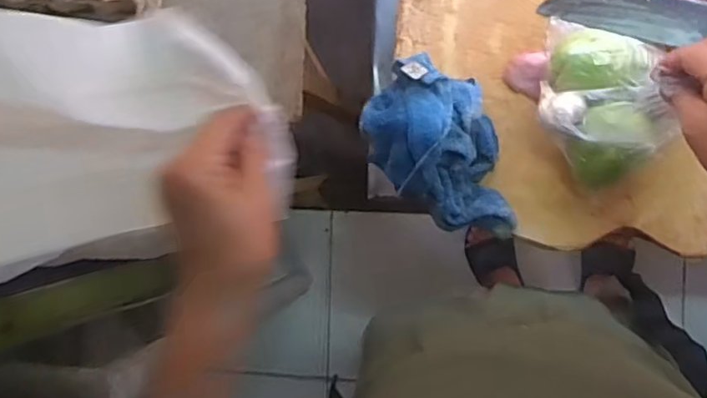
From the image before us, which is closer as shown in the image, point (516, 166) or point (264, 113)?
point (264, 113)

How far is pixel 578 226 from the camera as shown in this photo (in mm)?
617

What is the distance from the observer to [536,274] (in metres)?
1.361

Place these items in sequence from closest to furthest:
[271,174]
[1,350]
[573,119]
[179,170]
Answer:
[179,170]
[271,174]
[573,119]
[1,350]

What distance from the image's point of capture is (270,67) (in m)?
0.651

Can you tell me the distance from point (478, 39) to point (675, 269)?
911 millimetres

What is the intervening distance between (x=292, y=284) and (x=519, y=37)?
93.4 centimetres

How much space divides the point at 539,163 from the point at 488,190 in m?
0.060

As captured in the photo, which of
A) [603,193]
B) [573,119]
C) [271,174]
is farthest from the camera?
[603,193]

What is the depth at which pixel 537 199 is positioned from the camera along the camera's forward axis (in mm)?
625

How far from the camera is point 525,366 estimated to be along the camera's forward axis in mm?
346

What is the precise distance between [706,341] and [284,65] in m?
1.106

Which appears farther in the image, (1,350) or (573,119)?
(1,350)

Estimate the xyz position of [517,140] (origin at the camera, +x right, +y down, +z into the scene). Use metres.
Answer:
(0.170, -0.060, 0.623)

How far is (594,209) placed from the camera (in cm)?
60.9

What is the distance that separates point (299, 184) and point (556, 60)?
87.9 cm

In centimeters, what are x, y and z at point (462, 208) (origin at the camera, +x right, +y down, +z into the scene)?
(11.1, 0.9, 62.2)

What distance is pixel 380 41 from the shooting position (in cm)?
75.3

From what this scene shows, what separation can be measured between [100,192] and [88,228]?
27 millimetres

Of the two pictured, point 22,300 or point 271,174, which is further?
point 22,300

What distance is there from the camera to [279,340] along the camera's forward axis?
1.404m

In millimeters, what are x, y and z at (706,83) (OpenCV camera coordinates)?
(242, -78, 396)

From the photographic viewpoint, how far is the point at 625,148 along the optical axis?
547 millimetres
